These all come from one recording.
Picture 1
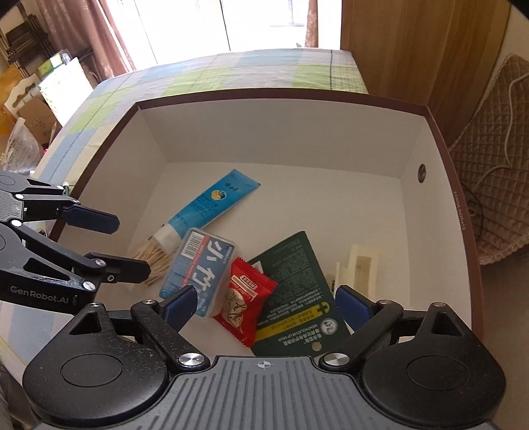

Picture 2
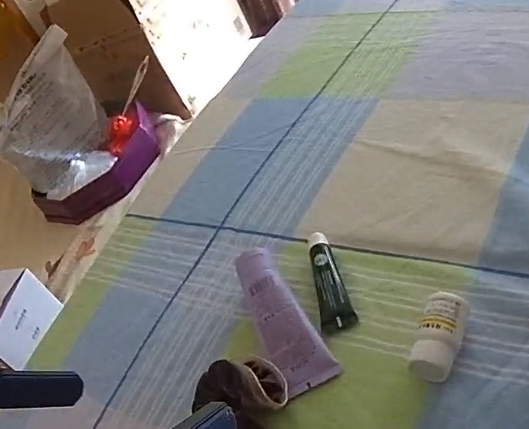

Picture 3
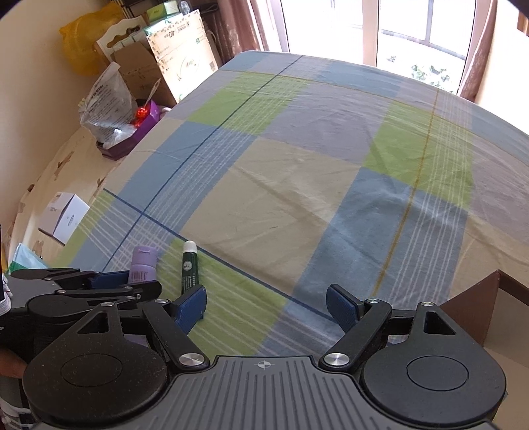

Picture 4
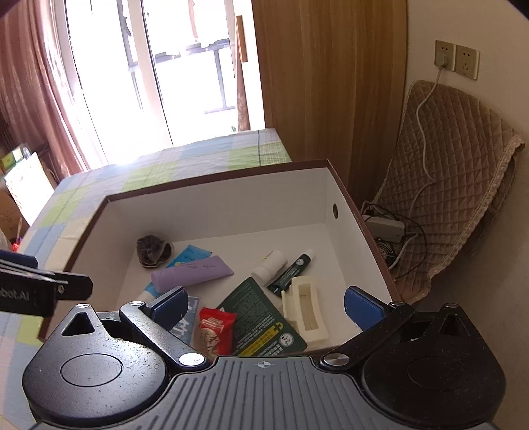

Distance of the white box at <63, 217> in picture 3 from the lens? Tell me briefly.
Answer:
49.7cm.
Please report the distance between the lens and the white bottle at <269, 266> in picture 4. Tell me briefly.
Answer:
Around 31.9cm.
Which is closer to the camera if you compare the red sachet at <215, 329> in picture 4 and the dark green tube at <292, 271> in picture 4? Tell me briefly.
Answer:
The closer one is the red sachet.
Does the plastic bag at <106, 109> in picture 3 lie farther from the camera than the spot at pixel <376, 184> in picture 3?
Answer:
Yes
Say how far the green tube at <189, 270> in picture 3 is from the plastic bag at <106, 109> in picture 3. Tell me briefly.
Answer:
Roughly 99.6cm.
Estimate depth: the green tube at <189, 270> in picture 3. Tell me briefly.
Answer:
Around 24.1cm.
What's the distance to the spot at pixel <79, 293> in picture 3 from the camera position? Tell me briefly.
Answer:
I'd say 14.3cm.
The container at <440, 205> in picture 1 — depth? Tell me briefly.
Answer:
17.4cm from the camera.
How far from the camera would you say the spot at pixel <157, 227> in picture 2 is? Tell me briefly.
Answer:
Around 52.0cm.
